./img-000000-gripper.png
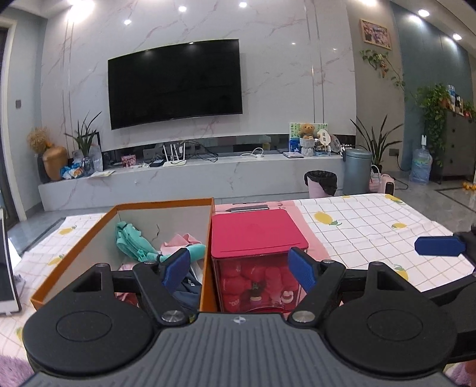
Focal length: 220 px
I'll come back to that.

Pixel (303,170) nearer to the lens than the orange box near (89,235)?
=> No
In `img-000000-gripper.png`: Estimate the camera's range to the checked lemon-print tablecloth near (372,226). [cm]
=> Close to 49 centimeters.
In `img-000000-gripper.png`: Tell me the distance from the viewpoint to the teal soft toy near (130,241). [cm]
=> About 35 centimeters.
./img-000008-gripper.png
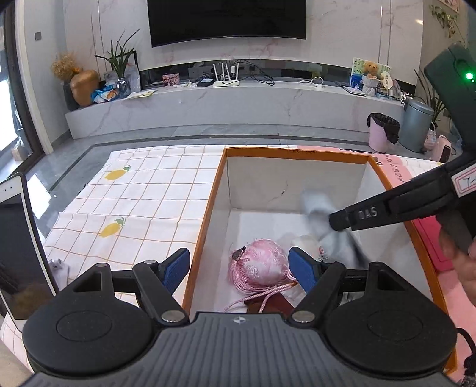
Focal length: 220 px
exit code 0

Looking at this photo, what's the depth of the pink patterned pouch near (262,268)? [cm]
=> I'd estimate 25 centimeters.
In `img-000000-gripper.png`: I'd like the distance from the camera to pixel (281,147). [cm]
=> Approximately 202 centimeters.
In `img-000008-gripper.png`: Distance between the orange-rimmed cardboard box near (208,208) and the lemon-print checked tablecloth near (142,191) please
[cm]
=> Roughly 26 centimeters in a straight line.
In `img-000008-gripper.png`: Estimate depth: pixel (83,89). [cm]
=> Pixel (83,89) sits about 146 centimeters away.
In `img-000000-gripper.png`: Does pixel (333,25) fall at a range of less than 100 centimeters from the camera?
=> No
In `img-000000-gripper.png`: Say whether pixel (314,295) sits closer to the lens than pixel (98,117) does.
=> Yes
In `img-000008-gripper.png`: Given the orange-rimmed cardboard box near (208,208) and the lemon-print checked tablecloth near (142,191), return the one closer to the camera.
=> The orange-rimmed cardboard box, it seems.
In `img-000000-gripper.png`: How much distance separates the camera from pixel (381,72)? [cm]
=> Maybe 177 centimeters.
